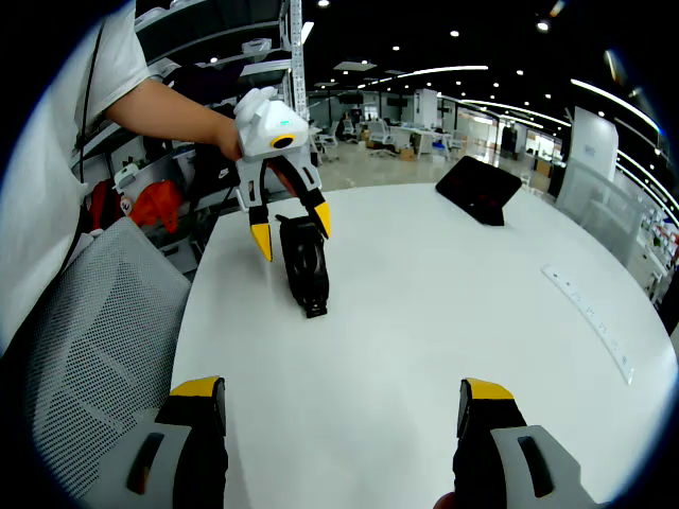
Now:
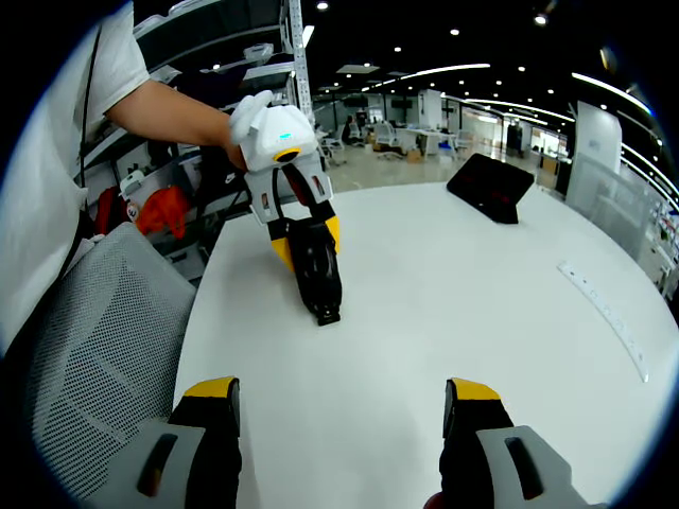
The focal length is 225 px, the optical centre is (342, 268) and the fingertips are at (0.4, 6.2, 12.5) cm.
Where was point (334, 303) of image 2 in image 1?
[322, 297]
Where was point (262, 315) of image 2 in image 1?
[253, 309]
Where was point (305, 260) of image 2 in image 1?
[295, 256]
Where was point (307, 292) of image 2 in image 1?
[296, 286]
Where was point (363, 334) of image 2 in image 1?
[349, 329]
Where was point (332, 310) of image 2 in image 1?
[320, 303]
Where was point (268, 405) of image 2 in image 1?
[258, 396]
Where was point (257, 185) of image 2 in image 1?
[247, 173]
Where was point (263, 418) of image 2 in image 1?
[253, 409]
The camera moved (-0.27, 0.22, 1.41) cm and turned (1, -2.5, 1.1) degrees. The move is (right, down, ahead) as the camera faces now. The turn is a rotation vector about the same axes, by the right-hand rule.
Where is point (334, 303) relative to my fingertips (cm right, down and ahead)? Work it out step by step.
In image 1: (322, 297)
Lens distortion: small
With the camera's turn undone = (322, 297) rotated by (-1, 2.5, -1.1) degrees = (332, 301)
Shift in x = 332 − 334 = -2 px, too small to triangulate
Depth by eye ≈ 23.8 cm
Right of the camera = (x − centre x) × depth / focal length = (334 − 342) × 23.8 / 225 = -0.8 cm
Down from the camera = (y − centre y) × depth / focal length = (303 − 268) × 23.8 / 225 = 3.7 cm
From the fingertips = (right, down, depth) − fingertips = (-0.8, 3.7, 23.8) − (0.4, 6.2, 12.5) = (-1.2, -2.5, 11.3) cm
Between the fingers? no
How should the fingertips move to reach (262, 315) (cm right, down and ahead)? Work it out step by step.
In image 1: (253, 309)
Lens distortion: small
With the camera's turn undone = (253, 309) rotated by (-1, 2.5, -1.1) degrees = (265, 314)
Shift in x = 265 − 262 = 3 px, too small to triangulate
Depth by eye ≈ 25.4 cm
Right of the camera ≈ -9.6 cm
Down from the camera ≈ 5.6 cm
From the fingertips = (right, down, depth) − fingertips = (-9.6, 5.6, 25.4) − (0.4, 6.2, 12.5) = (-10.0, -0.6, 12.9) cm
Between the fingers? no
